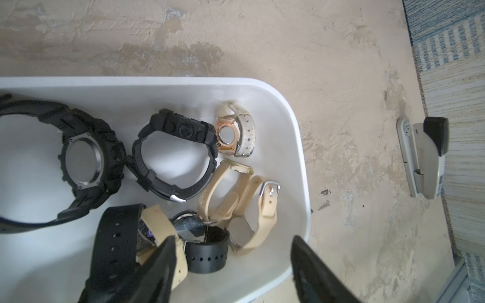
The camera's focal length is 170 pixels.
> How far is the white tub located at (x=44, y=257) from me, looking through this camera?
A: 0.045 m
B: 0.132 m
C: 0.077 m
B
> Work out how much the end effector should move sideways and vertically to point at the watch located at (x=191, y=129).
A: left 0.034 m; up 0.039 m
B: left 0.034 m; down 0.039 m
C: right 0.034 m; up 0.039 m
D: right 0.034 m; down 0.039 m
A
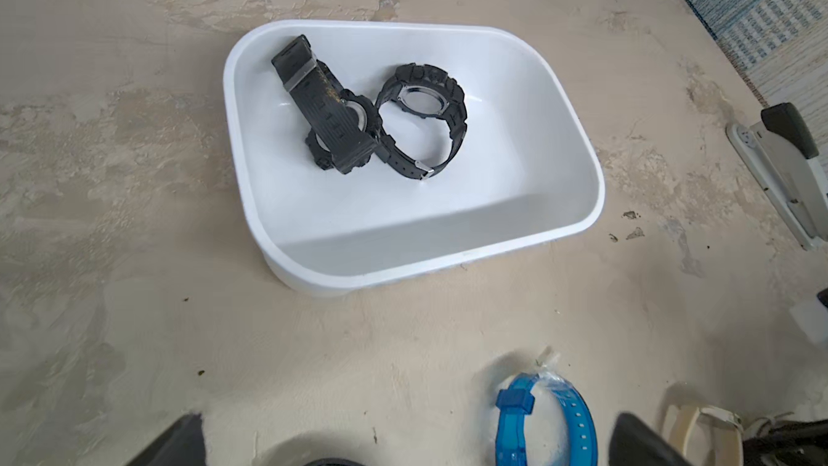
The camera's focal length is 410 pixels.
> How far is the white storage box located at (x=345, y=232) from me, looking through this camera?
A: 0.600 m
B: 0.276 m
B
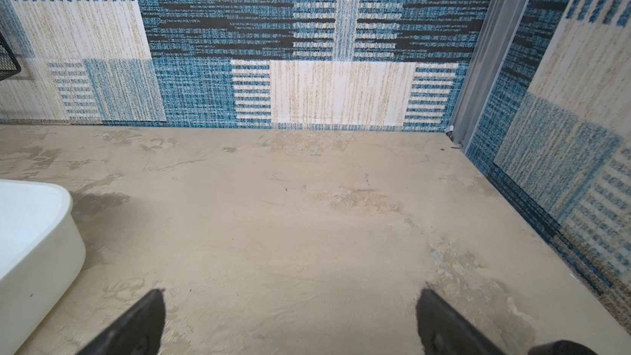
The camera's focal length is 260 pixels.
> How far is the white tub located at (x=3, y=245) from me, looking through this camera?
A: 0.364 m
B: 0.255 m
B
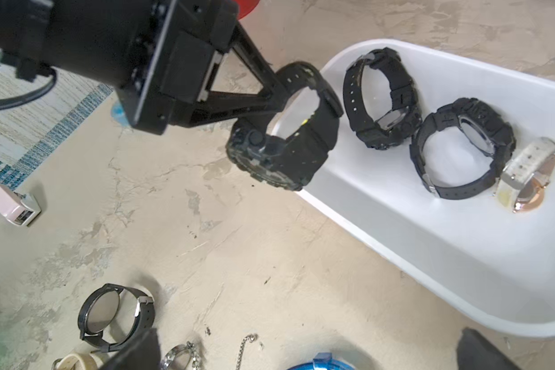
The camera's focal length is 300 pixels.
> How far is the small white-strapped watch located at (x=525, y=178) from me, looking through this camera?
A: 0.206 m
B: 0.331 m
A
